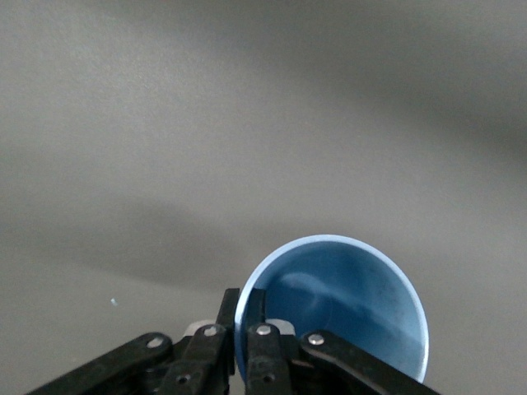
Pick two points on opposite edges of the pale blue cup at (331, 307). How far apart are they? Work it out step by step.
Actual size ~ 8.9 cm
Edge pixels: (237, 305), (423, 309)
Size in the image = sqrt((423 - 237)**2 + (309 - 305)**2) = 186 px
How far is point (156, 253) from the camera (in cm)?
32.7
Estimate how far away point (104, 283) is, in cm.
32.7
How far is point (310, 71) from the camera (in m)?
0.313
